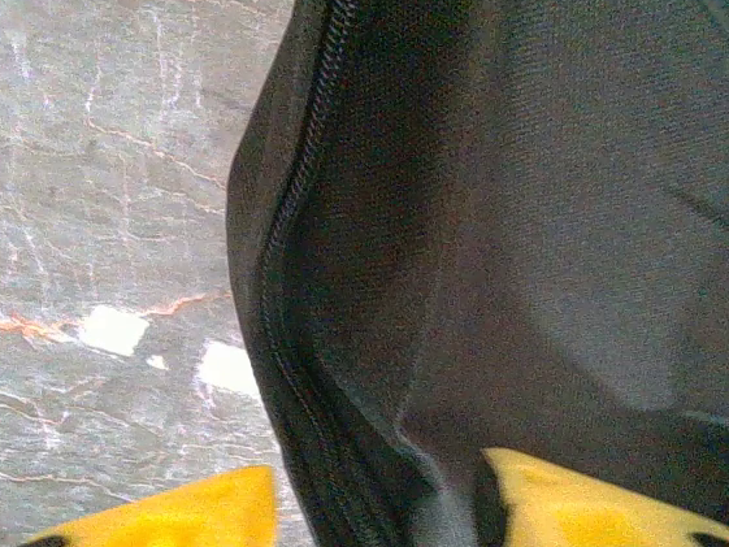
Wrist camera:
(1) Tell me the distance between the spot at pixel (33, 434) and the spot at pixel (20, 389). I need it in centimeters.
Solution: about 2.2 centimetres
(2) distance from camera to the spot at pixel (33, 434)? I need it in centimeters.
Solution: about 22.0 centimetres
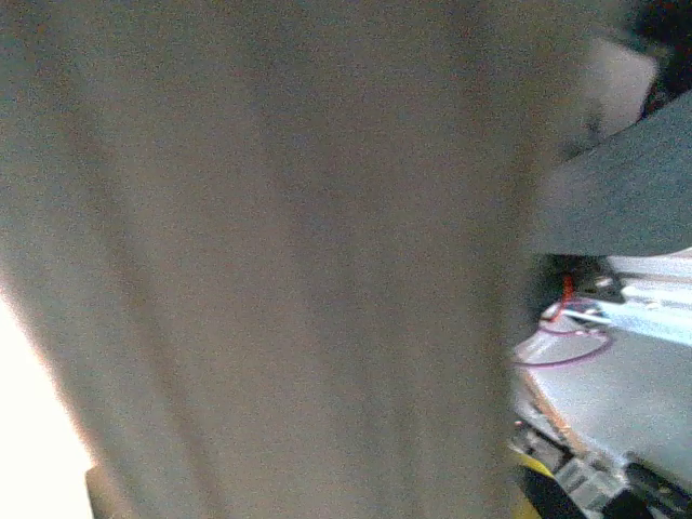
(3) Tell me the distance between the spot at pixel (639, 320) and the spot at pixel (575, 336). I need it in centimeters.
Solution: about 15.0 centimetres
(4) distance from camera to the spot at pixel (575, 336)? I need it in centimeters.
Solution: about 60.8 centimetres
